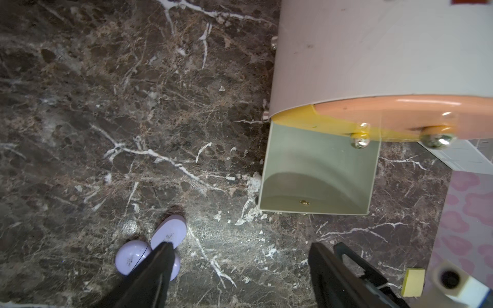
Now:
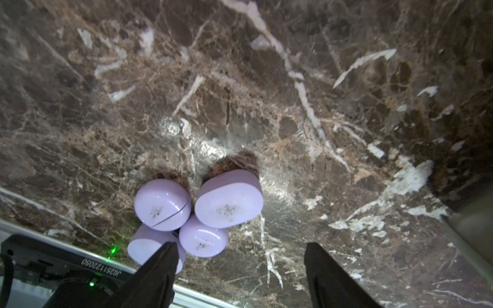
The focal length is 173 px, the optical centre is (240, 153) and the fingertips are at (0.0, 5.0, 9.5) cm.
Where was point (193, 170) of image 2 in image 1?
[146, 228]
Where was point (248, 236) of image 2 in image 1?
[194, 256]
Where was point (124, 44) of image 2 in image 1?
[97, 183]
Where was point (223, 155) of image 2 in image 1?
[159, 212]
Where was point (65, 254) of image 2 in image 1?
out of view
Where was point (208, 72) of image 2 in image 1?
[139, 178]
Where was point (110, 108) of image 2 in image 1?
[93, 214]
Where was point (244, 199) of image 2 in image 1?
[175, 228]
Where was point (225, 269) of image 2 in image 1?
[191, 292]
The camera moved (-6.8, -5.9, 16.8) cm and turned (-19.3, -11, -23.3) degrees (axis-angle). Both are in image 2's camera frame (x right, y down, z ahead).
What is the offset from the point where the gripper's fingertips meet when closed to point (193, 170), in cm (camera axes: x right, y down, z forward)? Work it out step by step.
In image 1: (146, 228)
Lens distortion: small, but non-square pixels can throw off triangulation
Depth by eye ≈ 15.6 cm
Right of the camera = (x - centre x) * depth / focal length = (193 - 240) * 15.6 / 173 = -4.2 cm
Down from the camera = (y - centre y) * depth / focal length = (170 - 153) * 15.6 / 173 = 1.5 cm
From the fingertips = (right, down, depth) - fingertips = (-4.2, 1.5, 15.6) - (0.0, 5.0, 9.5) = (-4.2, -3.5, 6.1) cm
Between the fingers? no
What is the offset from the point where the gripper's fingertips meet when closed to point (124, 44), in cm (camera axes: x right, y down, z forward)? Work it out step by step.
In image 1: (97, 183)
Lens distortion: small, but non-square pixels can throw off triangulation
Depth by eye ≈ 11.4 cm
Right of the camera ≈ -7.7 cm
Down from the camera ≈ -6.8 cm
From the fingertips = (right, down, depth) - fingertips = (-7.7, -6.8, 11.4) - (0.0, 5.0, 9.5) = (-7.7, -11.8, 1.9) cm
Between the fingers? no
